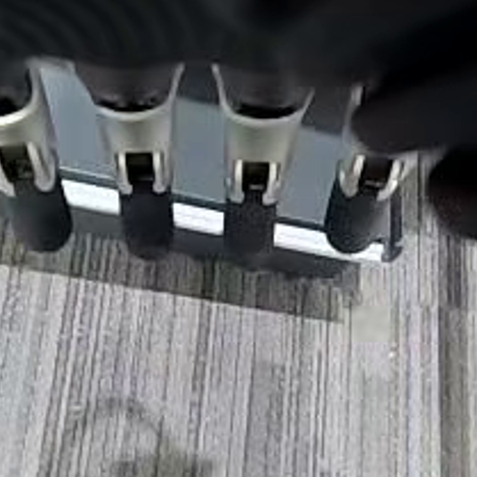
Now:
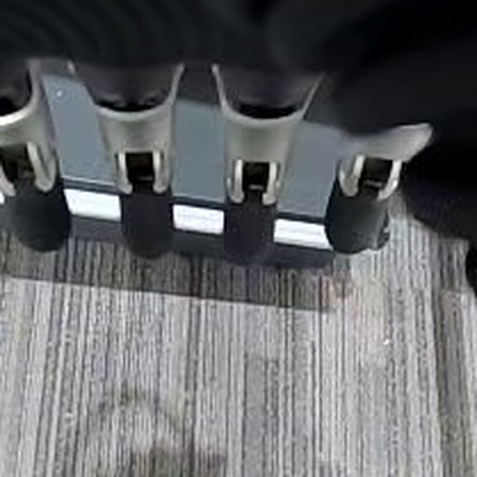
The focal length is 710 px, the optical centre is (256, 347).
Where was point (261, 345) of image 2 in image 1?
[268, 351]
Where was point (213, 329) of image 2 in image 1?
[222, 332]
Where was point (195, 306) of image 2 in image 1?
[206, 309]
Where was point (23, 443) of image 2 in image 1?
[31, 433]
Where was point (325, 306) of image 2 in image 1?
[333, 316]
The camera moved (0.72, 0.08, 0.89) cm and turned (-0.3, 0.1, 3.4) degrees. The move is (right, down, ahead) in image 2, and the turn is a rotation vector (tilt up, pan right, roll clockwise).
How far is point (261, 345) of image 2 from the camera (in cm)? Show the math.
In image 1: (268, 351)
Lens distortion: small
Corrected for the turn = (268, 351) rotated by (0.3, -0.1, -3.4) degrees = (267, 347)
Disparity in x = 267 - 261 = 6 px, too small to triangulate
Estimated depth ≈ 62.4 cm
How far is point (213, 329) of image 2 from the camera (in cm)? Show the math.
In image 1: (222, 332)
Lens distortion: small
Corrected for the turn = (222, 332) rotated by (0.3, -0.1, -3.4) degrees = (220, 330)
Disparity in x = 220 - 213 = 7 px, too small to triangulate
Estimated depth ≈ 61.8 cm
